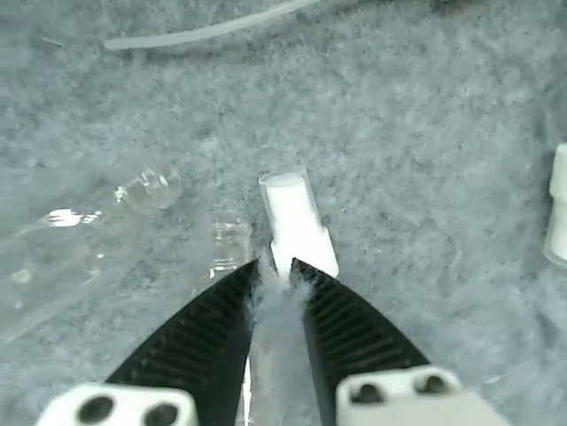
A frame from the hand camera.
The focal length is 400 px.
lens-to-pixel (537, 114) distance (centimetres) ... 14.7
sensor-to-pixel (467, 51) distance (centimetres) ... 14.0
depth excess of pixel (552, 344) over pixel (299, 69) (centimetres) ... 3.6
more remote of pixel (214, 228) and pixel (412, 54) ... pixel (214, 228)
